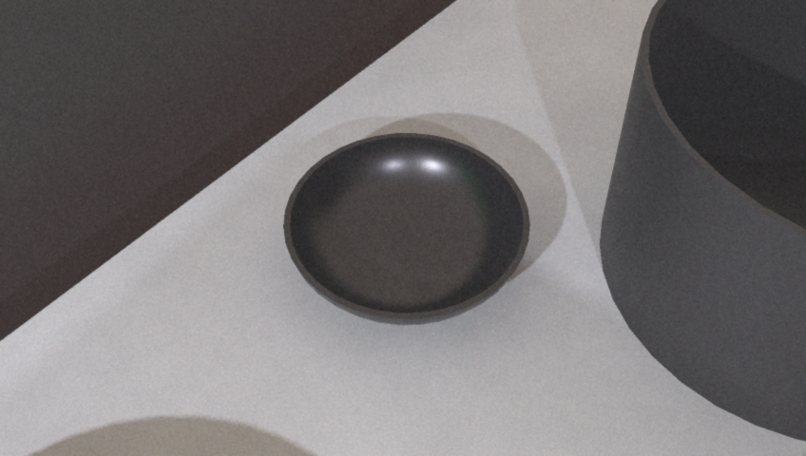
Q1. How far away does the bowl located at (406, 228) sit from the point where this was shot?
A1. 43.6 cm.

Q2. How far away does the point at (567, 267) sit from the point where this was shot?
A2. 42.5 cm.

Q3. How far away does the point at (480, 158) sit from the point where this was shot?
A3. 43.4 cm.

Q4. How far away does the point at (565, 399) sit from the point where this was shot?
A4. 37.8 cm.

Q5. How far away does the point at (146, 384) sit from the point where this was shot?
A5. 38.3 cm.

